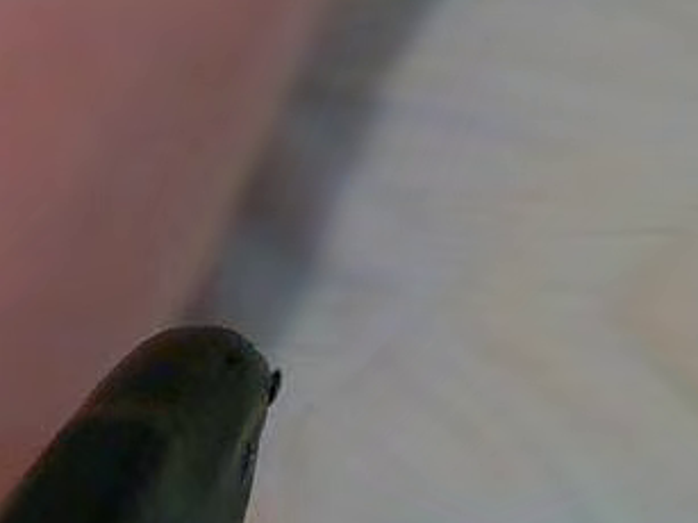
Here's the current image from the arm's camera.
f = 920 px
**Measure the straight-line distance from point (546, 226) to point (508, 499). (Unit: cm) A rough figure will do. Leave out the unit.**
8

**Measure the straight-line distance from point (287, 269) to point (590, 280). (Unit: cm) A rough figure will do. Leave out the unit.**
8

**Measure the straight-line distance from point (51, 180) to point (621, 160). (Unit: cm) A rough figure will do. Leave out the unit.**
15

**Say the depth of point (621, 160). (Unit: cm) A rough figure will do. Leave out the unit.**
26

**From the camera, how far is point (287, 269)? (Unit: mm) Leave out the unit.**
257

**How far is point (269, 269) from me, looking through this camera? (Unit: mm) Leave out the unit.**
258

